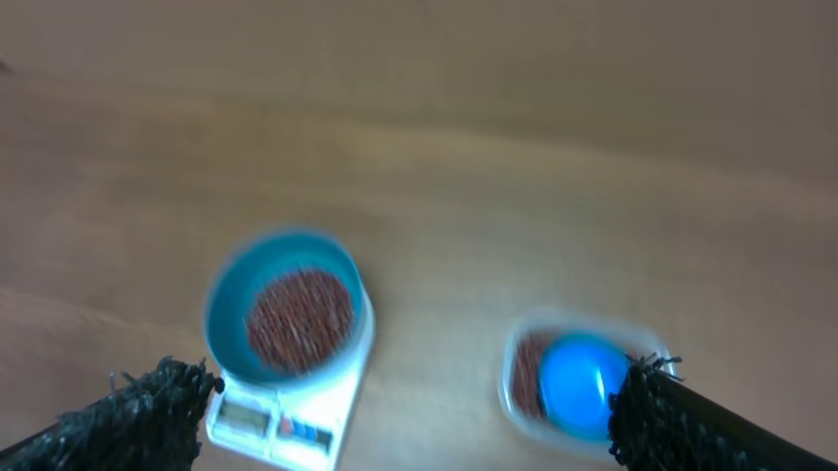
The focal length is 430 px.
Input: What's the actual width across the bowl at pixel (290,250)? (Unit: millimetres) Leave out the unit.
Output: 164
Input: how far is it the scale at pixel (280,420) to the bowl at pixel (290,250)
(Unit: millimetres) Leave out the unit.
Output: 187
